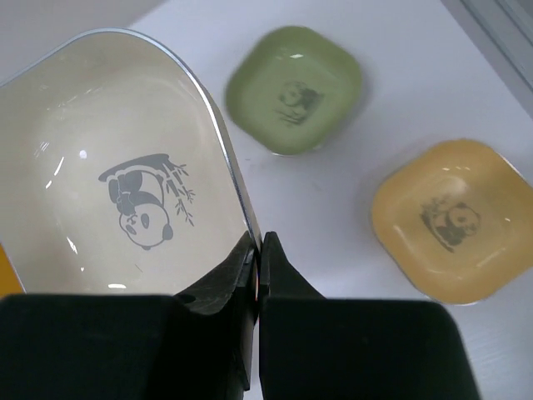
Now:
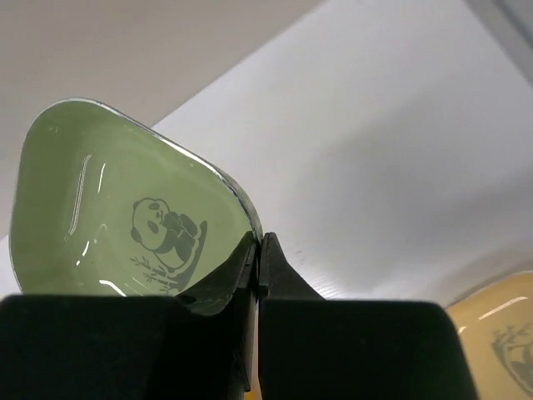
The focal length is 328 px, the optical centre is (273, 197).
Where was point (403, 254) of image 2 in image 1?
[344, 149]
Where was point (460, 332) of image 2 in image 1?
[393, 208]
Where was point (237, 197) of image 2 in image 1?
moved
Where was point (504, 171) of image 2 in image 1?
[424, 72]
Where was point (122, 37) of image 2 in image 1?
out of view
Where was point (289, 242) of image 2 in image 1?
[237, 150]
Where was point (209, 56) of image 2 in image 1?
out of view
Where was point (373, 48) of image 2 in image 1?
out of view
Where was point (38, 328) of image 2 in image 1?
on the gripper
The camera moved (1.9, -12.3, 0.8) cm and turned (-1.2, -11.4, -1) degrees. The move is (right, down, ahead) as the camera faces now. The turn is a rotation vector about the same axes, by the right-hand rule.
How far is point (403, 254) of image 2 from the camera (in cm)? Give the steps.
Same point in image 1: (344, 149)
Lens distortion: small
With the camera's turn undone = (344, 149) rotated by (1.2, 11.4, 1) degrees = (418, 140)
Shift in y = 140 − 254 = -114 px
Pixels from centre = 140 − 197 = -57 px
Depth = (focal length × move down − pixels from centre × move ahead) ÷ shift = (328 × (-12.3) − (-57) × 0.8) ÷ (-114) = (-4034.4 − (-45.6)) ÷ (-114) = -3988.8 ÷ (-114) = 35.0 cm
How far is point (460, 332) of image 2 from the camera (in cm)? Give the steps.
Same point in image 1: (393, 208)
Lens distortion: small
With the camera's turn undone = (393, 208) rotated by (1.2, 11.4, 1) degrees = (474, 205)
Shift in y = 205 − 332 = -127 px
Pixels from centre = 205 − 197 = 8 px
Depth = (focal length × move down − pixels from centre × move ahead) ÷ shift = (328 × (-12.3) − 8 × 0.8) ÷ (-127) = (-4034.4 − 6.4) ÷ (-127) = -4040.8 ÷ (-127) = 31.8 cm
